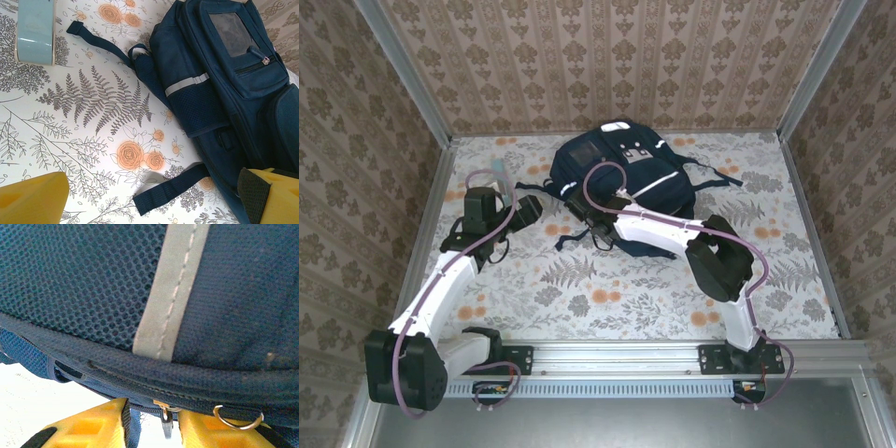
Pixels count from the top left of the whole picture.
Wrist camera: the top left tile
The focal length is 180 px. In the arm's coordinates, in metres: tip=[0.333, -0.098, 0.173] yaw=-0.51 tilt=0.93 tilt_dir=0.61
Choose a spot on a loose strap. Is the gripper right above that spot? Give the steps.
Loose strap: at (170, 189)
Spot straight below the gripper: (89, 179)
Gap right in the picture ≈ 0.107 m
Gap up in the picture ≈ -0.013 m
Picture right, in the arm's axes = (cos(yaw), sin(yaw)) = (cos(-0.51), sin(-0.51)) = (0.873, -0.488)
Picture up, in the arm's axes = (-sin(yaw), cos(yaw)) = (0.488, 0.873)
Move = gap right × picture right + gap up × picture up = 0.107 × (0.873, -0.488) + (-0.013) × (0.488, 0.873) = (0.087, -0.064) m
New position = tip + move = (0.333, -0.098) + (0.087, -0.064) = (0.420, -0.162) m
Length of the move = √(0.087² + (-0.064)²) = 0.108 m
Lined up (within 0.02 m)? 0.108 ≥ 0.02, so no
